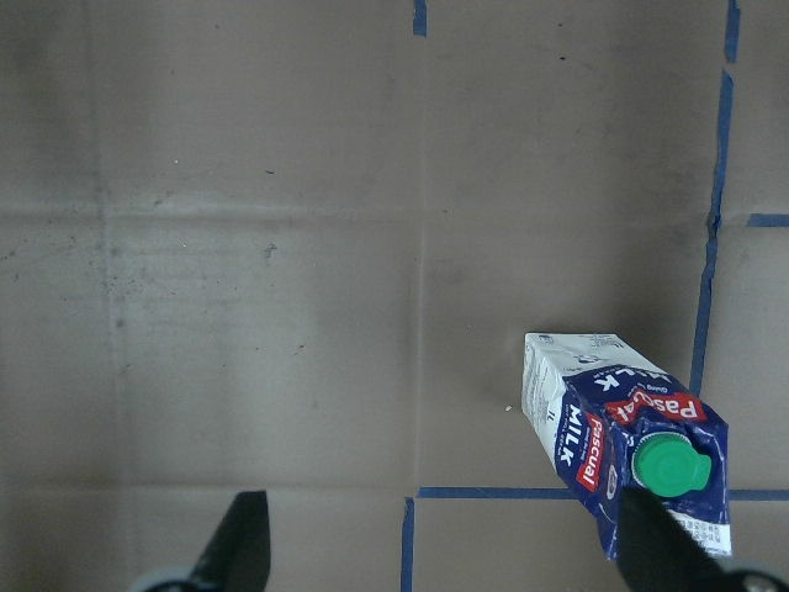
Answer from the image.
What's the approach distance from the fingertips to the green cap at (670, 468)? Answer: about 12.2 centimetres
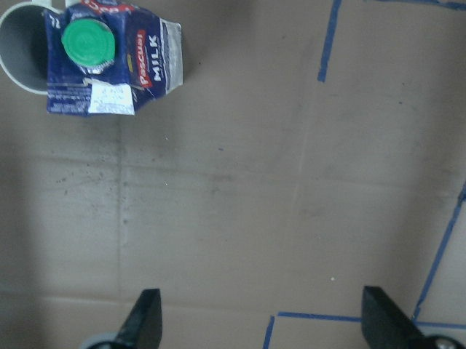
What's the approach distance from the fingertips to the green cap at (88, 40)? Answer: about 7.6 centimetres
